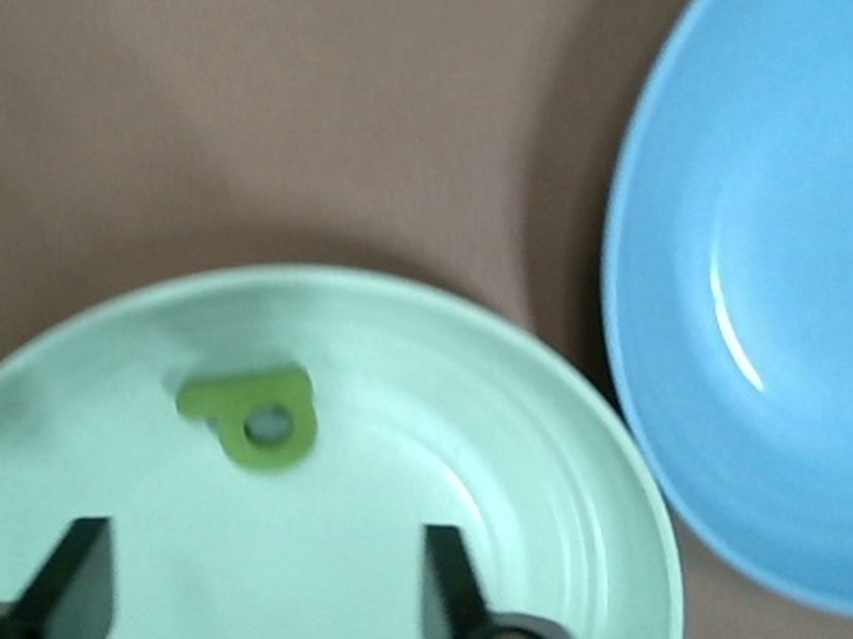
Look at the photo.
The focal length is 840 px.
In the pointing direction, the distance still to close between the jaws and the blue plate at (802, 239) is 0.05 meters.
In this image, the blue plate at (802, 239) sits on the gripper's right.
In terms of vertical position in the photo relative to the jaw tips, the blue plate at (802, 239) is further up.
